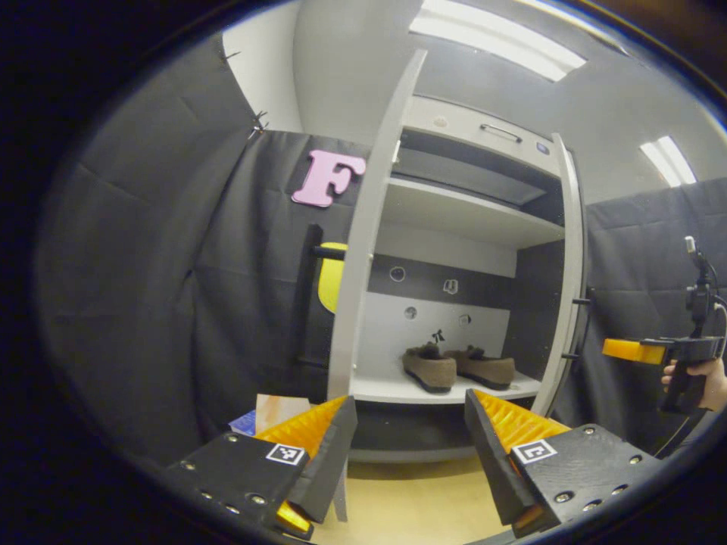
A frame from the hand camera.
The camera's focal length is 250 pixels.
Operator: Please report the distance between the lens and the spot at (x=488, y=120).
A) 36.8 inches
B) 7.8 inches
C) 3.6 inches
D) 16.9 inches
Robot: D)
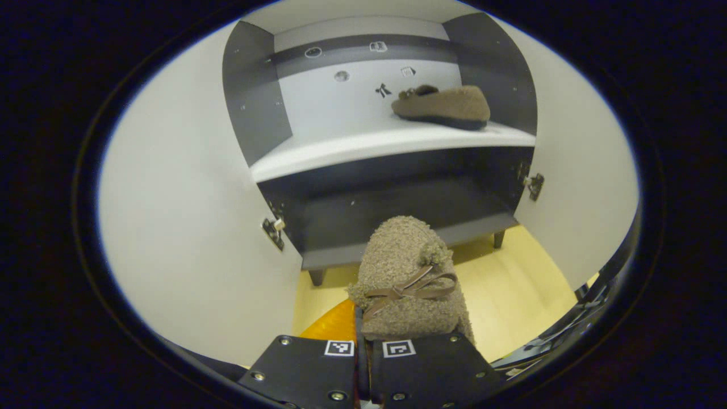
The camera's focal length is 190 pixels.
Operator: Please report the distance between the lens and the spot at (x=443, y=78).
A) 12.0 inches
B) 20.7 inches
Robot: A)
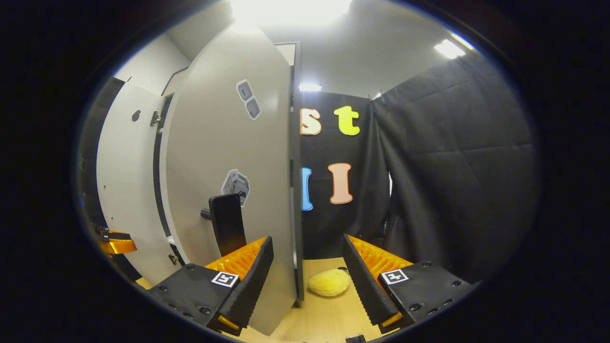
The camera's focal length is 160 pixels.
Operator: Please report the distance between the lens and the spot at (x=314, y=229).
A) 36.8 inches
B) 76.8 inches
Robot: A)
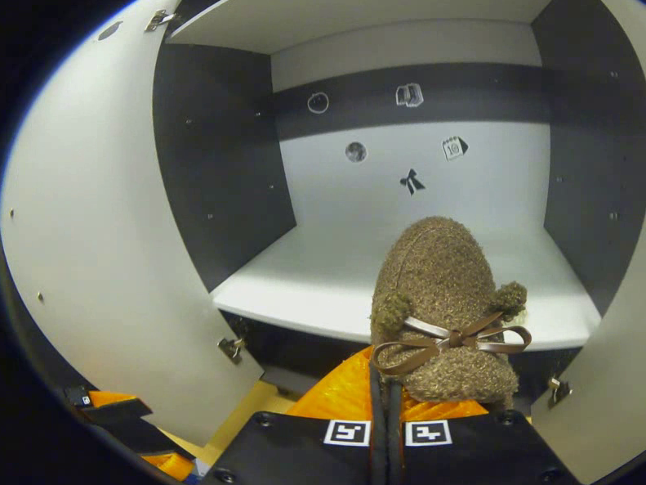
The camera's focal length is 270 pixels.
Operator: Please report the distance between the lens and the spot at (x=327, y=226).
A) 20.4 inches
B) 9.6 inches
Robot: A)
